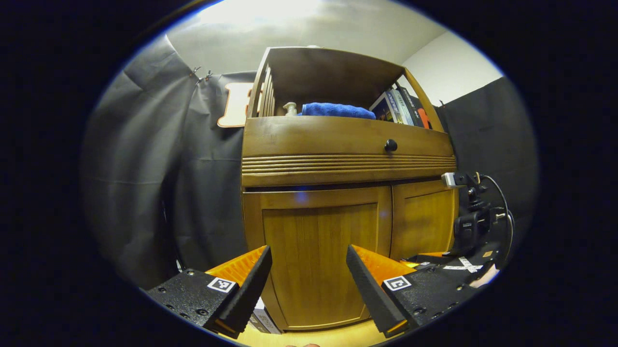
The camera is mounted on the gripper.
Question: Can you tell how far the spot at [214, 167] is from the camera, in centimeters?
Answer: 58.0 cm

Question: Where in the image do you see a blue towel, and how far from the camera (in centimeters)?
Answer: [336, 110], 31.3 cm

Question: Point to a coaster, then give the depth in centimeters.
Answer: can't see any coaster

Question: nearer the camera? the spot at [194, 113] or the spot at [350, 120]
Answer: the spot at [350, 120]

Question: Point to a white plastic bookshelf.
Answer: no white plastic bookshelf visible

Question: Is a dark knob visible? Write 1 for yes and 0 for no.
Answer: 1

